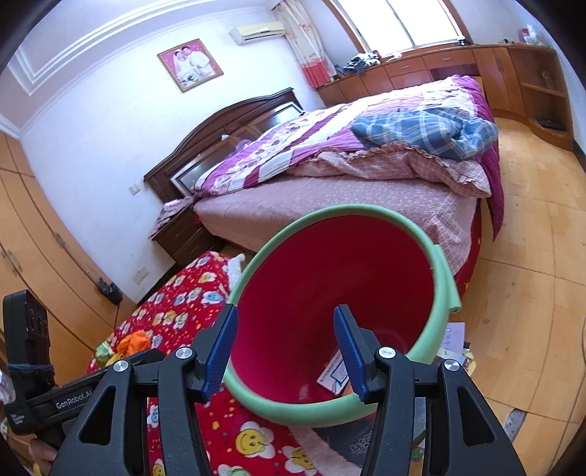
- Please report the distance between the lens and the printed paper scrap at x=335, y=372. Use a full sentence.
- In this image, the depth of the printed paper scrap at x=335, y=372 is roughly 0.34 metres.
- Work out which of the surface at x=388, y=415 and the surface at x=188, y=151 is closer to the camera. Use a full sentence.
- In this photo, of the surface at x=388, y=415 and the surface at x=188, y=151, the one closer to the camera is the surface at x=388, y=415.
